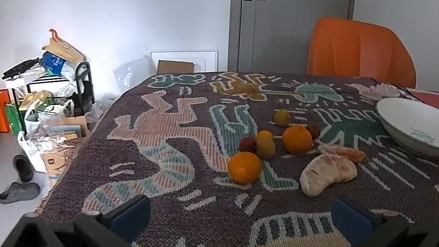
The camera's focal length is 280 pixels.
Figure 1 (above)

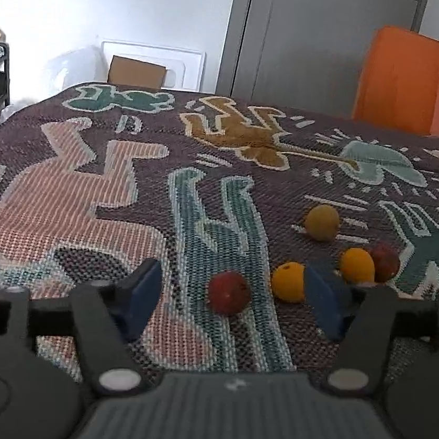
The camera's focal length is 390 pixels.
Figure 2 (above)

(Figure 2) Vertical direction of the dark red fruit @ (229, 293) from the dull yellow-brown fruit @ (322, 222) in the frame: down
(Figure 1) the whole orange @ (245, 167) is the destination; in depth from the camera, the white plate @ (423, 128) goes closer
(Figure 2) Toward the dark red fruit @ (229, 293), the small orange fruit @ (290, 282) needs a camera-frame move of 34 millimetres to the left, 1 millimetre down and 16 millimetres back.
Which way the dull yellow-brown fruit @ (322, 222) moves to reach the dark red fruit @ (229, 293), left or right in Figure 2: left.
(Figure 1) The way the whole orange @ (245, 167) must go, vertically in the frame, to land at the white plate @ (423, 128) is up.
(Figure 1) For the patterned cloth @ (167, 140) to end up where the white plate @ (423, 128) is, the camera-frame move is 460 millimetres to the right, 17 millimetres up and 80 millimetres forward.
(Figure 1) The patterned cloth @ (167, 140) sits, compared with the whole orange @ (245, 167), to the left in the photo.
